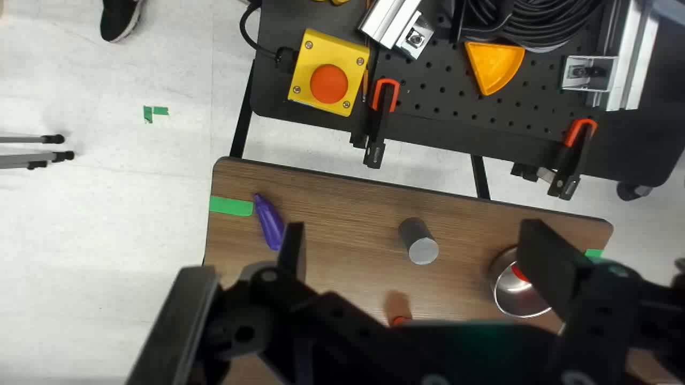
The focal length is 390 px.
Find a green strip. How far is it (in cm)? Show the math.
Location: (222, 205)
Endpoints: (209, 203), (252, 209)
Apparent span = √((252 - 209)² + (209 - 203)²) = 43 px
Real span ≈ 6.1 cm
Distance from the camera = focal length · real span / apparent span = 390 · 6.1 / 43 = 55.3 cm
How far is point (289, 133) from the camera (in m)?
1.243
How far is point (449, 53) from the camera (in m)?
0.487
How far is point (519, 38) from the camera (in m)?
0.462
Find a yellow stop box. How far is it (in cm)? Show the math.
Location: (332, 59)
Endpoints: (296, 63), (360, 82)
Apparent span = √((360 - 296)² + (82 - 63)²) = 67 px
Real span ≈ 7.7 cm
Distance from the camera = focal length · real span / apparent span = 390 · 7.7 / 67 = 44.8 cm
